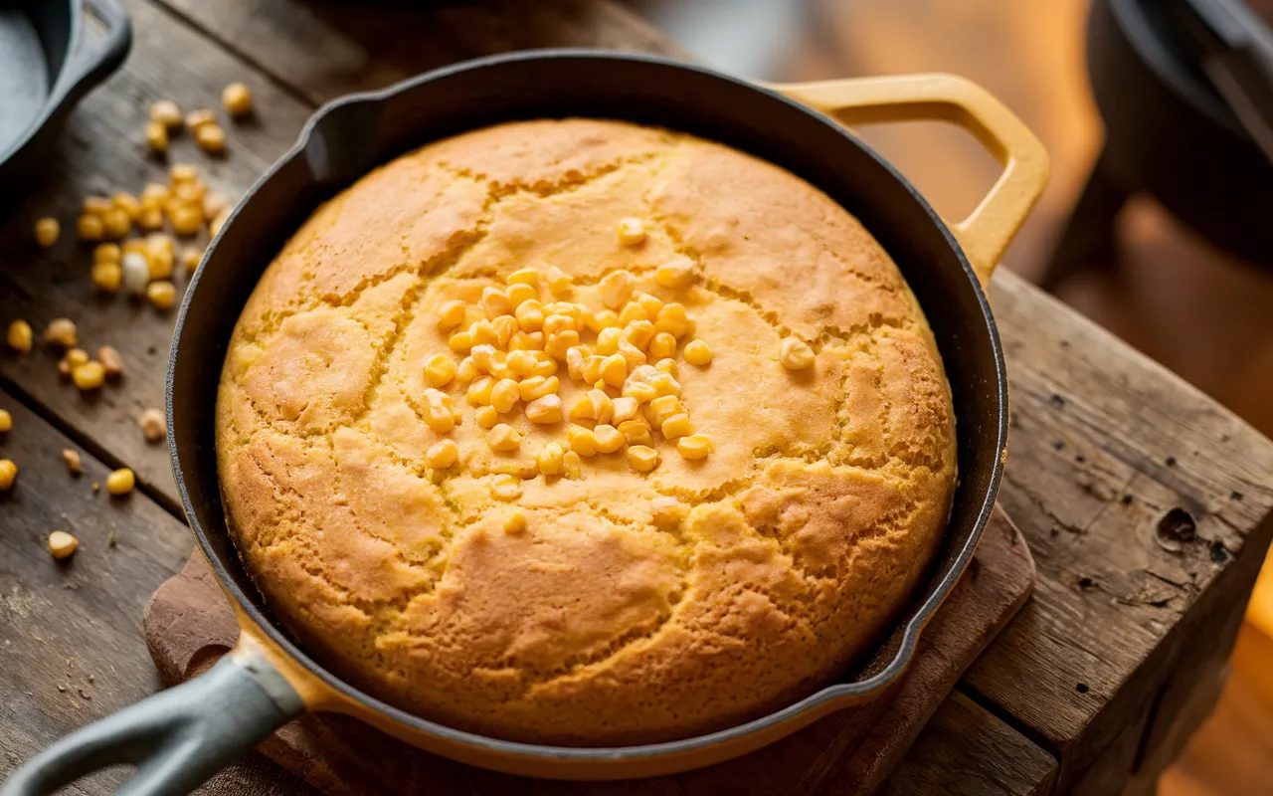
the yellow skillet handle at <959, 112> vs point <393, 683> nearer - point <393, 683>
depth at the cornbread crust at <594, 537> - 48.0 cm
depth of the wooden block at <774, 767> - 50.7 cm
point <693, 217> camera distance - 53.8 cm
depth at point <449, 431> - 49.8 cm
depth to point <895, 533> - 49.6 cm
